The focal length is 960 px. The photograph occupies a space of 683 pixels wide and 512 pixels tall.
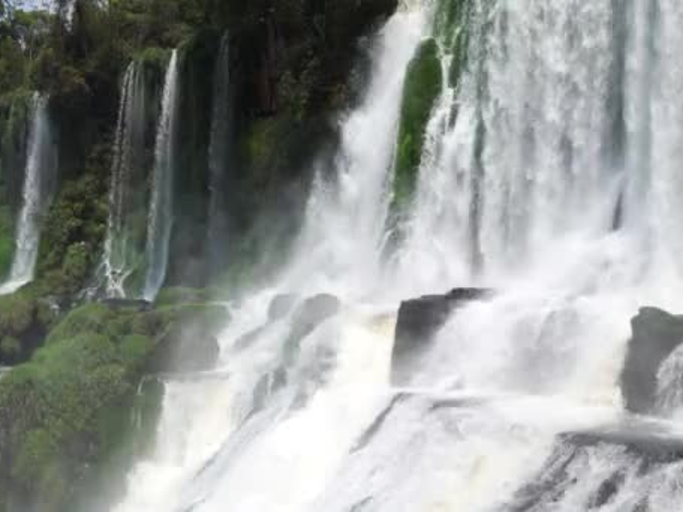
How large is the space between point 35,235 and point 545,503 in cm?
2411

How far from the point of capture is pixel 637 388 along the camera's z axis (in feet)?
36.1

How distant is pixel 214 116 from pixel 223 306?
8190 mm

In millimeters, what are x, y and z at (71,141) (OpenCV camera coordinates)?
(-8403, -3563, 29515)

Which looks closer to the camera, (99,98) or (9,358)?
(9,358)

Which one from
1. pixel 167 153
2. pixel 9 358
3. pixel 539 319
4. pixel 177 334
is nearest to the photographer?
pixel 539 319

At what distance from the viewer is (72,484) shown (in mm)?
13198

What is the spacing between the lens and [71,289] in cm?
2681

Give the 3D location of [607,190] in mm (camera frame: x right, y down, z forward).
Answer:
(4540, -1114, 16613)

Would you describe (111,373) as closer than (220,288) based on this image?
Yes

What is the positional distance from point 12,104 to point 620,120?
21099 mm

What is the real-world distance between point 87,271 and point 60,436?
47.9 feet

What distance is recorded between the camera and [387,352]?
46.7 feet

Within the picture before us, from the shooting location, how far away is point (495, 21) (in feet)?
63.1

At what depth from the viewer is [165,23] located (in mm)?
31191

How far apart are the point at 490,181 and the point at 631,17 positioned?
3.86 meters

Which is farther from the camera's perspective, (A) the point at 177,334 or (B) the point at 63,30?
(B) the point at 63,30

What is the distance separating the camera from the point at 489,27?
1938cm

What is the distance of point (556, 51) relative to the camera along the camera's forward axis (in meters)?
17.9

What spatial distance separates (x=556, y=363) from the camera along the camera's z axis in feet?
40.2

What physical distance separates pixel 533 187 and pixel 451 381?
6068 millimetres

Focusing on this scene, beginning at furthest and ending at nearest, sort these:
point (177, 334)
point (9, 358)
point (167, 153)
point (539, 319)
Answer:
point (167, 153), point (9, 358), point (177, 334), point (539, 319)

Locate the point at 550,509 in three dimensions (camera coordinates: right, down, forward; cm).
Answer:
(179, 218, 833)
